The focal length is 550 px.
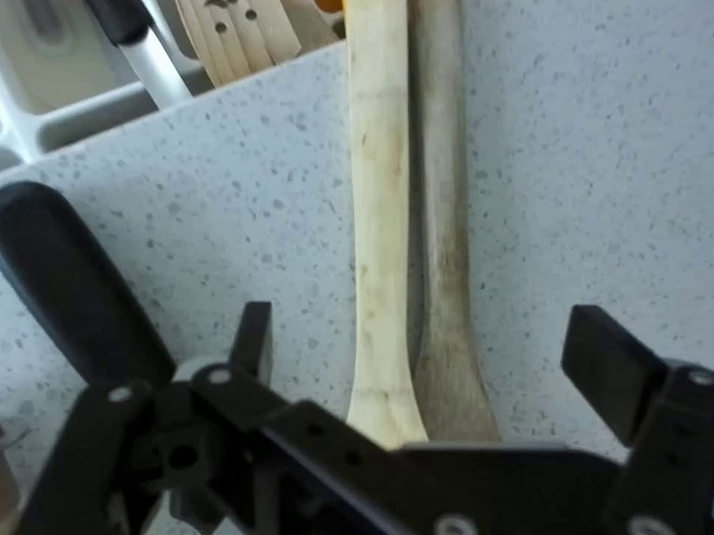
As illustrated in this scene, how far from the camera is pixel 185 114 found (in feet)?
0.661

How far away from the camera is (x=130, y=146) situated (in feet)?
0.636

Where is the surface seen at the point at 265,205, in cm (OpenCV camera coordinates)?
(-3.6, -2.4, 21.2)

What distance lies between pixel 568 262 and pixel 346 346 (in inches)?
4.62

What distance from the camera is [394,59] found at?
225mm

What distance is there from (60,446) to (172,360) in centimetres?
10.8

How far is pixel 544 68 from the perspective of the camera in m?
0.264

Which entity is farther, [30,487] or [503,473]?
[30,487]

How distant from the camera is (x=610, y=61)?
10.97 inches

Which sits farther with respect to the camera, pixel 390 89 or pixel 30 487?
pixel 390 89

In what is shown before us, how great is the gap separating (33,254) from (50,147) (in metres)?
0.158

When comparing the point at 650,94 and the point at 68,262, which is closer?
the point at 68,262

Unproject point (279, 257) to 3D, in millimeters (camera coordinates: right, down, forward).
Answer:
(-31, -4, 213)

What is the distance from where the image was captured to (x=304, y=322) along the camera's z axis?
21.6 cm

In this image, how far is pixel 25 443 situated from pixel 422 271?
16.1 cm

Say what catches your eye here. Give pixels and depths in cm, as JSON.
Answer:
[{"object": "pale handle", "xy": [380, 223], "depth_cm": 22.5}, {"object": "darker handle", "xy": [445, 223], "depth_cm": 22.8}]

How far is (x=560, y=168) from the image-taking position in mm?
266

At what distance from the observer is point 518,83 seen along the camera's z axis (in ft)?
0.849
